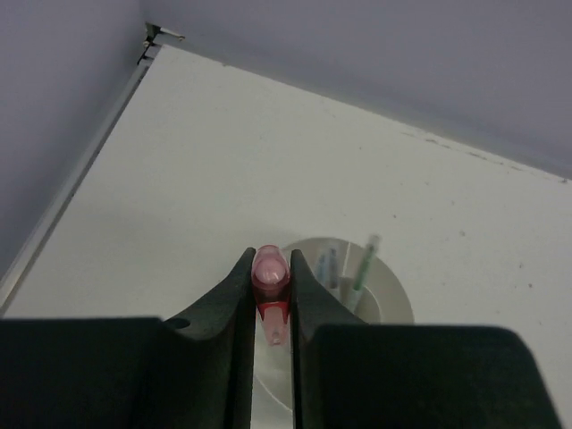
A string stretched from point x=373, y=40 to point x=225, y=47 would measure 22 centimetres.
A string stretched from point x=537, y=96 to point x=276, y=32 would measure 38 centimetres.
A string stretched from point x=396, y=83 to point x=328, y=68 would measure 10 centimetres.
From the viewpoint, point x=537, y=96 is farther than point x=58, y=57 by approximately 13 centimetres.
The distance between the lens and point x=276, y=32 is 49 centimetres.
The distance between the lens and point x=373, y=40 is 47 centimetres.
